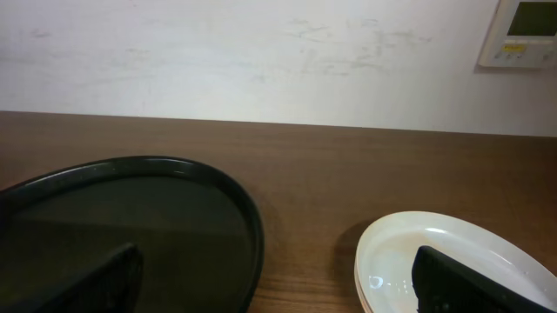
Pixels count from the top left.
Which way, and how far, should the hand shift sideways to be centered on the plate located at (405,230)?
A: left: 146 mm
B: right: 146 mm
B
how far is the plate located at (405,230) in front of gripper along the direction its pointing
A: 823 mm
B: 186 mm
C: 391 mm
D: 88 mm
B
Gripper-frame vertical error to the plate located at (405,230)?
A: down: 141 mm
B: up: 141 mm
A
